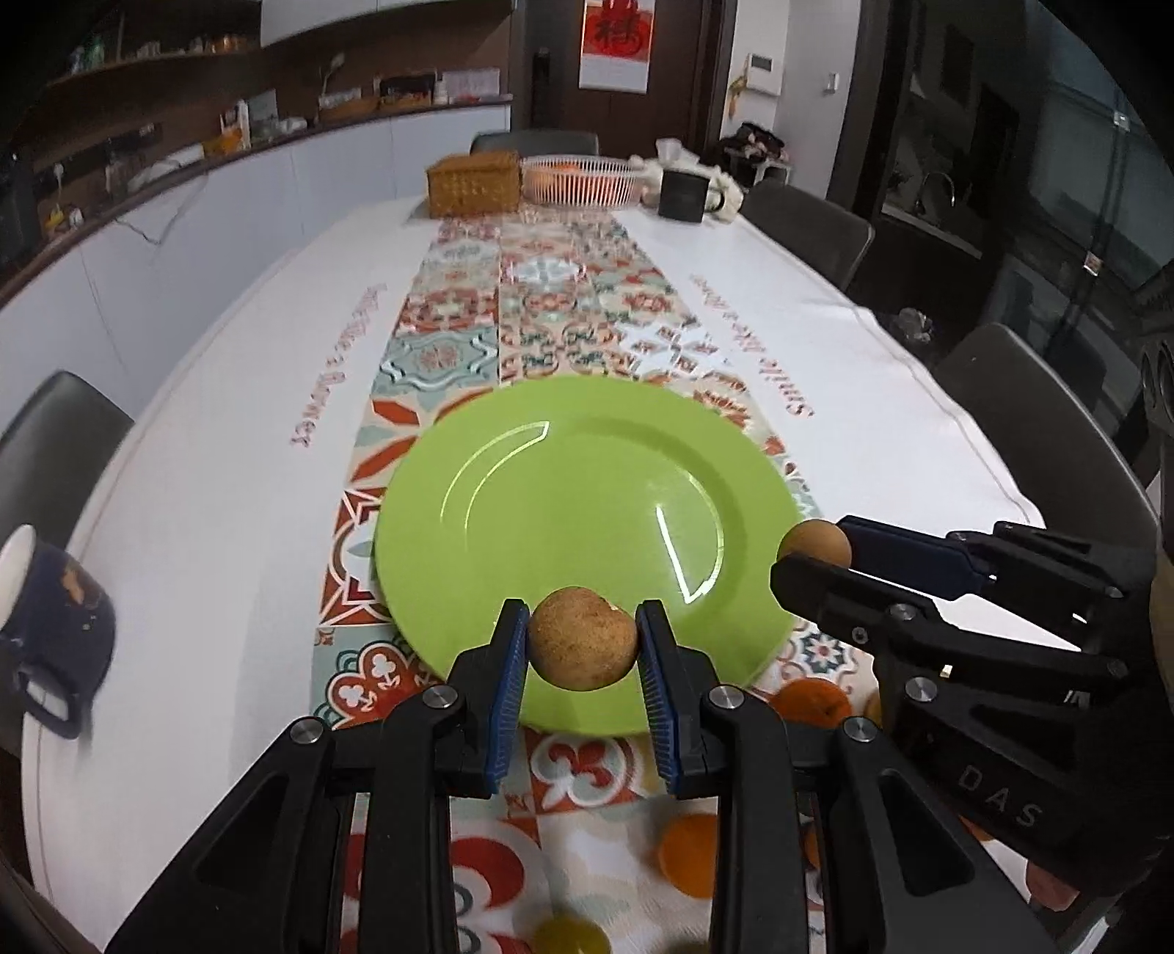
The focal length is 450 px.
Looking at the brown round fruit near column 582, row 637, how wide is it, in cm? Looks like 2.7 cm.
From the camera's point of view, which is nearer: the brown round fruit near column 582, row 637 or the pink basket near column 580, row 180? The closer one is the brown round fruit.
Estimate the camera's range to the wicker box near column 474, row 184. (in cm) Somewhere near 61.2 cm.
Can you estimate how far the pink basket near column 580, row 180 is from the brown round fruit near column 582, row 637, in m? I get 0.830 m.
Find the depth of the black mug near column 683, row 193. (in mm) Depth: 649 mm.
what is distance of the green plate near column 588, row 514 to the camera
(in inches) It's about 9.4 in away.
